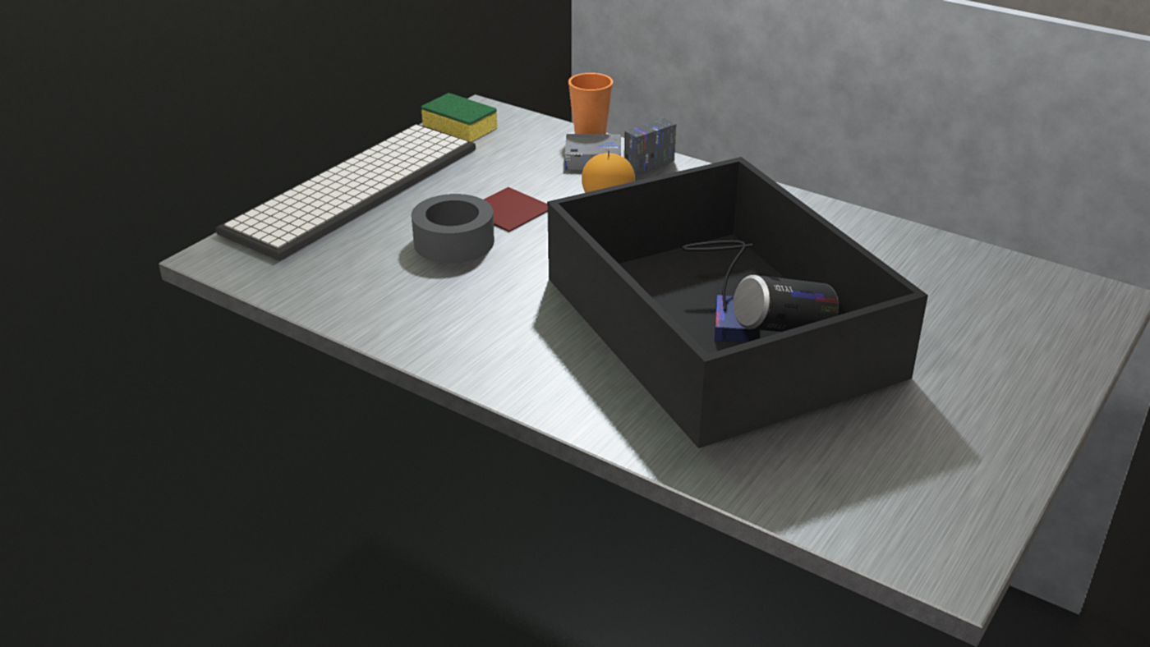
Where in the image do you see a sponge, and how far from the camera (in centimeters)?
(459,117), 200.7 centimeters

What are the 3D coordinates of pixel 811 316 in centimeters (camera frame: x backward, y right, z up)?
(-148.1, 29.0, 0.9)

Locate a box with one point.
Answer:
(589, 148)

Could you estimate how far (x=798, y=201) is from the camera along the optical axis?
5.204ft

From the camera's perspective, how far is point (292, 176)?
388.7cm

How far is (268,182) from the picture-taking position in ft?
12.63

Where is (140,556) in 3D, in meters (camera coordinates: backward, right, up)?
(-2.478, -0.891, -0.477)

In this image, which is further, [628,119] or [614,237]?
[628,119]

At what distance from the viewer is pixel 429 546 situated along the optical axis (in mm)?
2500

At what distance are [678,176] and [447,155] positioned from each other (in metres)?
0.46

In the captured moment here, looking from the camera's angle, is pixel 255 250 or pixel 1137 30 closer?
pixel 255 250

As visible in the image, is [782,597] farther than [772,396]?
Yes

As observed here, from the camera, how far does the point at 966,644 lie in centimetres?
228.3

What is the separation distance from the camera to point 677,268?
1672 mm

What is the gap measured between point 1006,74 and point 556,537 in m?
1.26

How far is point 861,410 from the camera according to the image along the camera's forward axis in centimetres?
141.3

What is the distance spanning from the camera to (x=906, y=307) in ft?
4.57

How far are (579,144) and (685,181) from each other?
0.33 m

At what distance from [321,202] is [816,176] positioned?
92.7cm
